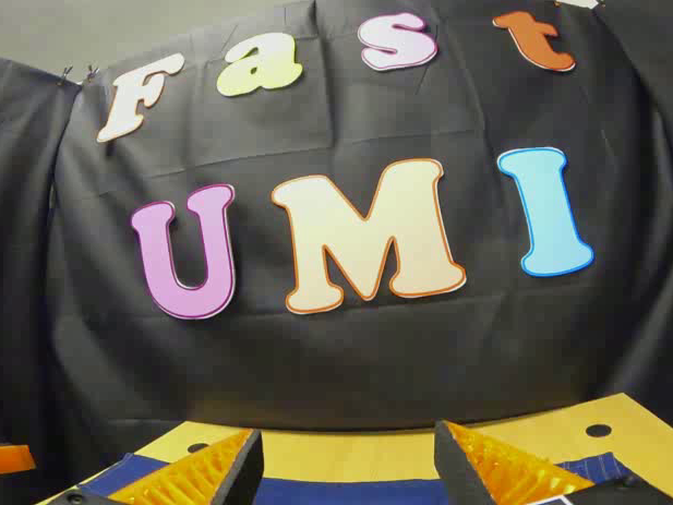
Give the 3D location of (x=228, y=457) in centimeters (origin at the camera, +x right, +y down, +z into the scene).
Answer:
(-4.2, 8.8, 10.7)

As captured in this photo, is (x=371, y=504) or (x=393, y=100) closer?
(x=371, y=504)

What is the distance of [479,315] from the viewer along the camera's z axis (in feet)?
1.958

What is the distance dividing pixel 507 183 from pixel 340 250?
364 millimetres

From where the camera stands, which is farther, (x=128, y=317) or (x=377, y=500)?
(x=128, y=317)

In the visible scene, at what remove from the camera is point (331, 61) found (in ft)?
2.323

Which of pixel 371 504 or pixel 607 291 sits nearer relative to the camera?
pixel 371 504

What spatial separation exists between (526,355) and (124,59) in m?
1.449

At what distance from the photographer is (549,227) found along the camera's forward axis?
0.597 metres

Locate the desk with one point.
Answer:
[659,455]

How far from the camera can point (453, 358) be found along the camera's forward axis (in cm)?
59.5

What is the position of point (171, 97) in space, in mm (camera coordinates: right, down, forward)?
(-427, -465, 755)

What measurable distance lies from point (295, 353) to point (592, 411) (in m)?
0.608

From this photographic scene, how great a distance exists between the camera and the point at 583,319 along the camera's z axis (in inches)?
21.99

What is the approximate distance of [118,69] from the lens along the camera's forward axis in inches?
32.28

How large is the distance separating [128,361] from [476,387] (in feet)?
2.544

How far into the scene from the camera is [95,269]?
70.8 centimetres

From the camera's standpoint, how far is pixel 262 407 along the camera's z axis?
645 mm
